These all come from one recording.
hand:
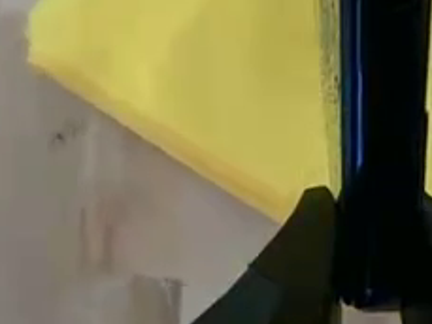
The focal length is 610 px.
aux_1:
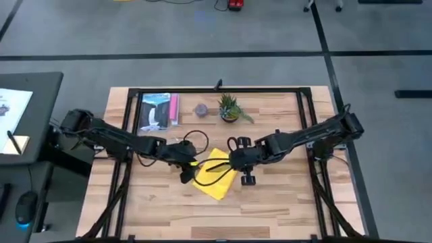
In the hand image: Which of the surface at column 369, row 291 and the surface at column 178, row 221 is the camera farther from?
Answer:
It would be the surface at column 178, row 221.
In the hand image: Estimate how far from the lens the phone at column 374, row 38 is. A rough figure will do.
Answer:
Estimated at 7 cm.
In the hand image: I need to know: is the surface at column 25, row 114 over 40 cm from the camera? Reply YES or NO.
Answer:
NO.
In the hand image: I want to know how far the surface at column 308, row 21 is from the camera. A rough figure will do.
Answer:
Maybe 24 cm.
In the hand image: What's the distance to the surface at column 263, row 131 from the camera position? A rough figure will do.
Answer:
It's about 24 cm away.
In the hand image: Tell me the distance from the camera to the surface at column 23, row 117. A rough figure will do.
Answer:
Somewhere near 27 cm.
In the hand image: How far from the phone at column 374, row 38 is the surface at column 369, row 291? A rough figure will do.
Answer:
They're about 4 cm apart.
